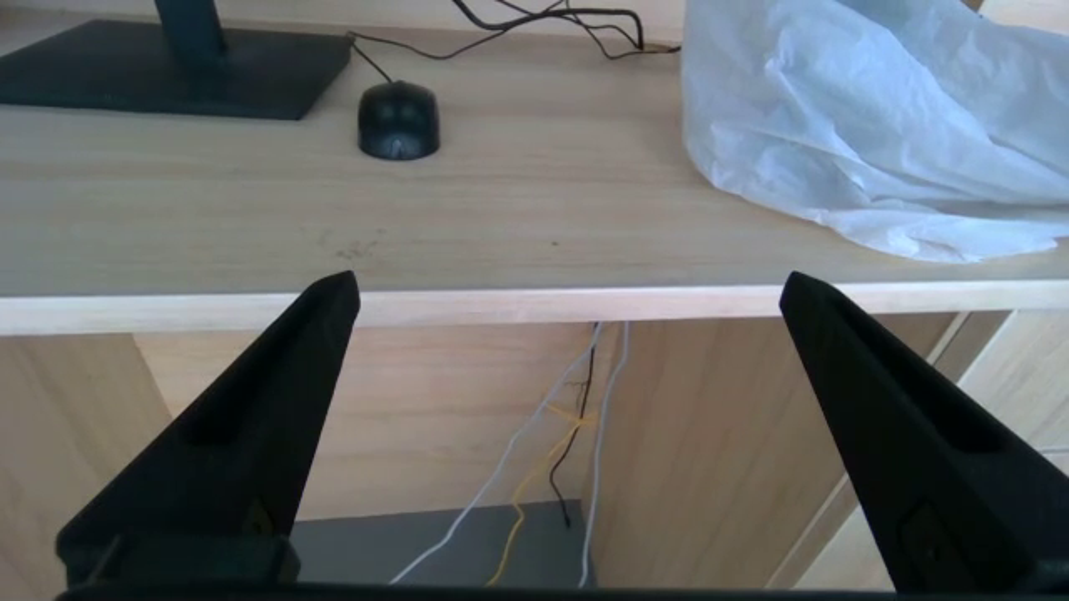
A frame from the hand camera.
What gripper opening do I need for the mouse? (Use 'n/a' if it's out of view.)
About 4.8 cm across.
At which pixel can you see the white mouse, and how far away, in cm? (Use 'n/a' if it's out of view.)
n/a
Give a pixel on a white bag, and its distance along the optical axis in cm. (Use 'n/a' if it's out of view.)
(869, 117), 26.3 cm
